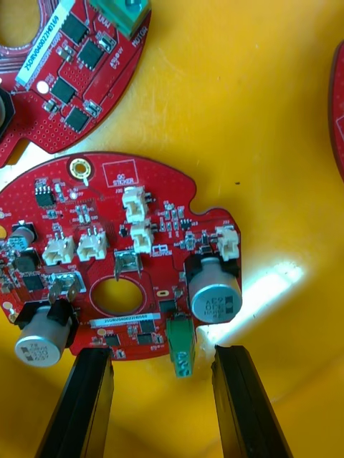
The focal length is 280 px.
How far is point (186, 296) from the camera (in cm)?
10.5
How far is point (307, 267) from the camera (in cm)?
10.9
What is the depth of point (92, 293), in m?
0.105
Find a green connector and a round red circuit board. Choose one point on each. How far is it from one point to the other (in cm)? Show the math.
Green connector: pixel (180, 347), depth ≈ 10.2 cm
Round red circuit board: pixel (144, 235), depth ≈ 8.5 cm
Offset in the image plane ≈ 4.3 cm
Depth offset = 10.2 - 8.5 = 1.7 cm
Distance = √(offset in the image plane² + depth offset²) = √(4.3² + 1.7²) = 4.6 cm
